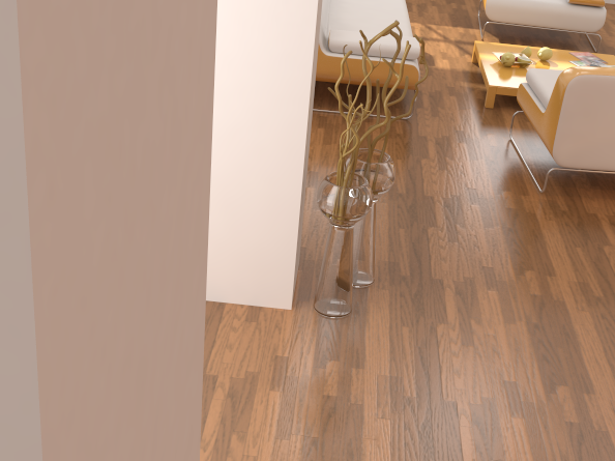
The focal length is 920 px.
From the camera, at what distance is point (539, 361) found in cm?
332

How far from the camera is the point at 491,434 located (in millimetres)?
2939

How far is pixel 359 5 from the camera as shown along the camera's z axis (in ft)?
20.6

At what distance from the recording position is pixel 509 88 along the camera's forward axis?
5.64 metres

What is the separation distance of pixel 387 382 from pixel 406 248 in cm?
98

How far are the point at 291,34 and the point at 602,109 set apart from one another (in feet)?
6.58

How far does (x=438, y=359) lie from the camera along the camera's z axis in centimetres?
328

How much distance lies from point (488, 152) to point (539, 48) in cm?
181

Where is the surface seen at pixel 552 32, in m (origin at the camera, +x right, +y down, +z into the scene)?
(2.03, -1.64, 7.51)

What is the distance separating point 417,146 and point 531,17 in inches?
97.9

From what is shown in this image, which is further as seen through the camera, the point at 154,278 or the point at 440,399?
the point at 440,399

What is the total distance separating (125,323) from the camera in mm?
612

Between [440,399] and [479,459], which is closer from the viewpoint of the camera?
[479,459]

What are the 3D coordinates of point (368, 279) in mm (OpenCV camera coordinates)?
(242, 193, 3667)

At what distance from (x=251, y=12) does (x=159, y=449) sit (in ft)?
7.70

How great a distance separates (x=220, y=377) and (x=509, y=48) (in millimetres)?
4150

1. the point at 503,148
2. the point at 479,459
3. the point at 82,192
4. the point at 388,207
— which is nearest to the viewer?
the point at 82,192

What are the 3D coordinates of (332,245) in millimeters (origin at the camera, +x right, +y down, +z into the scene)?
(93, 52, 3352)

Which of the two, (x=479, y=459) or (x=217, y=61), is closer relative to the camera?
(x=479, y=459)

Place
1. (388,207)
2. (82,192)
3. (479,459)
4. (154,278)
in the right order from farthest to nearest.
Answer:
1. (388,207)
2. (479,459)
3. (154,278)
4. (82,192)

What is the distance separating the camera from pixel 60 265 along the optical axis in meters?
0.45

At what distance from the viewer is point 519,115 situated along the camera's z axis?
5638mm

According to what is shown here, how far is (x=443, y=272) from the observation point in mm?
3831
